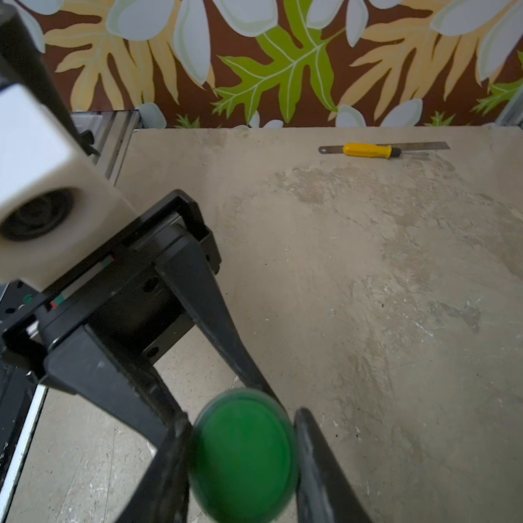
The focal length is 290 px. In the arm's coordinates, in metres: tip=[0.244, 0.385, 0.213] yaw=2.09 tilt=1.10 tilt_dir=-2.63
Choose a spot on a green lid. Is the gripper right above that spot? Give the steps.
Green lid: at (244, 467)
Where the gripper would land: (240, 428)
Offset right in the image ≈ 0.001 m
Offset up in the image ≈ -0.011 m
Image right, in the arm's axes = (cos(yaw), sin(yaw)) = (cos(2.09), sin(2.09)) = (-0.496, 0.868)
Image up, in the arm's axes = (-sin(yaw), cos(yaw)) = (-0.868, -0.496)
Move = offset right × image right + offset up × image up = 0.001 × (-0.496, 0.868) + (-0.011) × (-0.868, -0.496) = (0.009, 0.006) m
Target = tip + move = (0.244, 0.385) + (0.009, 0.006) = (0.253, 0.391) m
Length of the move = √(0.009² + 0.006²) = 0.011 m
Lined up (within 0.02 m)? 0.011 < 0.02, so yes
